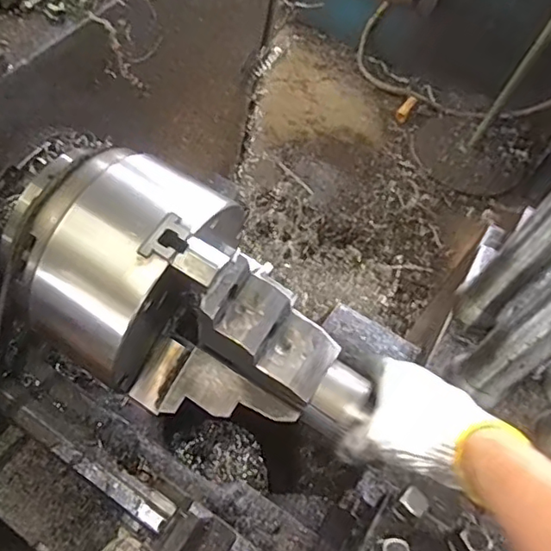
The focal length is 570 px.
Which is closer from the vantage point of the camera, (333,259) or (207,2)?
(207,2)

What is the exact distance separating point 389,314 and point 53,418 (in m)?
1.273

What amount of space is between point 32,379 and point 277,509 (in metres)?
0.304

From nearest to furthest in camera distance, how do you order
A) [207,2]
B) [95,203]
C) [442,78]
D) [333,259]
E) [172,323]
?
1. [95,203]
2. [172,323]
3. [207,2]
4. [333,259]
5. [442,78]

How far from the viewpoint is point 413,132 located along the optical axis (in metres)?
2.219

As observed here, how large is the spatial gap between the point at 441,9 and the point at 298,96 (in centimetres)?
56.0

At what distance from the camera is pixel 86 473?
0.559 m

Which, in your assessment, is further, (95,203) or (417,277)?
(417,277)

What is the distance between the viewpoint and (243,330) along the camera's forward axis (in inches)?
17.68

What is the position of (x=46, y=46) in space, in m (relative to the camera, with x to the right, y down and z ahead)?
(-0.193, -0.192, 0.458)

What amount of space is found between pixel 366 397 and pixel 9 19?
1.429ft

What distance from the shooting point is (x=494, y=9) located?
6.870 ft

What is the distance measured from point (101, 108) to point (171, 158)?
208 mm

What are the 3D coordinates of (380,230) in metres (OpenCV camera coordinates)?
(0.315, -0.139, 1.890)

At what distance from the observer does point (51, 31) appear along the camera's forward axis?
46.5cm

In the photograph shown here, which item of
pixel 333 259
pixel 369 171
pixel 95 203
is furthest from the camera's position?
pixel 369 171

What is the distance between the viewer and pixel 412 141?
2188 mm

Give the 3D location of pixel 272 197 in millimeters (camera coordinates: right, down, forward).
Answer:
(-23, -241, 1815)

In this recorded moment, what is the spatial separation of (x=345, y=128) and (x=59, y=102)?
1781 millimetres

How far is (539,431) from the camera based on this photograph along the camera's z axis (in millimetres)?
600

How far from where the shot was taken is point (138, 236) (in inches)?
17.25

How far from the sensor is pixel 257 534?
571 mm

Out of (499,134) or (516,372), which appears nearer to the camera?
(516,372)
